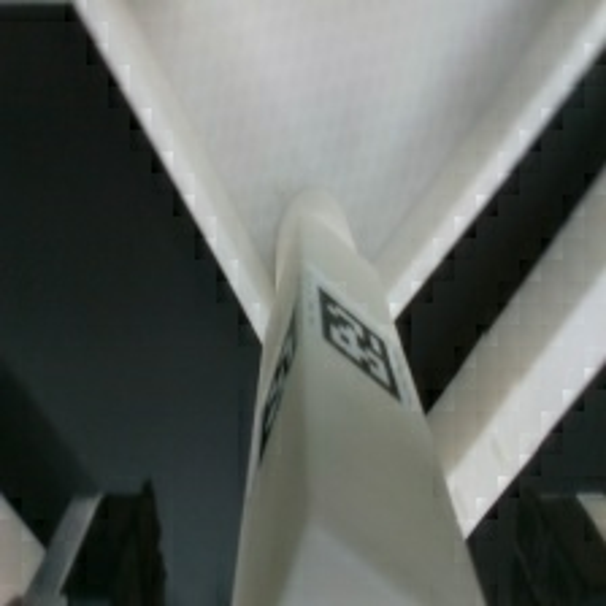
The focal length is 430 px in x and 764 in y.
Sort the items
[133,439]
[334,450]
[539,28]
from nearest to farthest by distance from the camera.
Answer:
[334,450]
[539,28]
[133,439]

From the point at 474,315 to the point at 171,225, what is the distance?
0.474ft

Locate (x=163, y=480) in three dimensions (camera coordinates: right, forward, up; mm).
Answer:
(-73, 217, -52)

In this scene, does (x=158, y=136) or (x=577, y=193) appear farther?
(x=577, y=193)

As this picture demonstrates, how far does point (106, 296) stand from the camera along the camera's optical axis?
19.5cm

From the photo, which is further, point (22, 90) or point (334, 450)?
point (22, 90)

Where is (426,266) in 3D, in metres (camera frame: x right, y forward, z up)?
(0.049, 0.176, 0.007)

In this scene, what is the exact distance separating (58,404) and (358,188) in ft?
0.501

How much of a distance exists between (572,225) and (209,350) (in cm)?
17.3

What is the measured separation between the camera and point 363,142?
0.184 meters

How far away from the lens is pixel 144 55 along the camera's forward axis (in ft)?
0.547

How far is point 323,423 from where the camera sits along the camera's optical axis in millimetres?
71

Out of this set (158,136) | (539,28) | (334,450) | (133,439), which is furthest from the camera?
(133,439)

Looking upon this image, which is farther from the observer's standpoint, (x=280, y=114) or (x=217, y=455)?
(x=217, y=455)

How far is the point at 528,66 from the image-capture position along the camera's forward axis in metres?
0.182

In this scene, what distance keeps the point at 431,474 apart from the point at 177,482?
16.5cm

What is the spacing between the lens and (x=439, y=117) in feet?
0.603

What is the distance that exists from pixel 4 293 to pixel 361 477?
19.1 centimetres

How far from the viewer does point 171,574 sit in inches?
9.04

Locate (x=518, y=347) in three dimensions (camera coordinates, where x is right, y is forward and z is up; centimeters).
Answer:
(9.4, 19.2, -1.2)

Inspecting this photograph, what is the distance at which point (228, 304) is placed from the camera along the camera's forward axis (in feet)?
0.654

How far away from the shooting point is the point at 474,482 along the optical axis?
0.189 meters

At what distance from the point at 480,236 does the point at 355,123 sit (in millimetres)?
68
